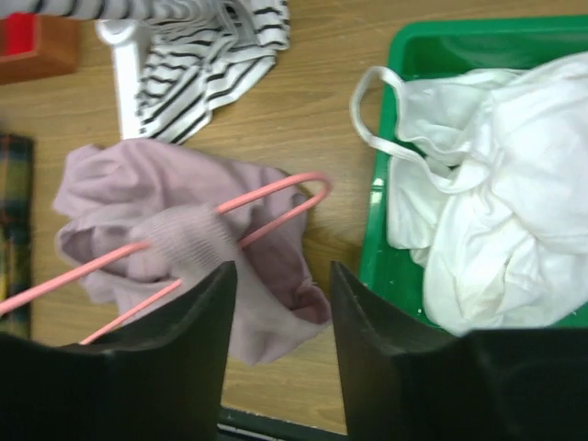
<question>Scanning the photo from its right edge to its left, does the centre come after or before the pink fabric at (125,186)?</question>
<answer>Before</answer>
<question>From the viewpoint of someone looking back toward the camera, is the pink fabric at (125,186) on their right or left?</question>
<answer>Right</answer>
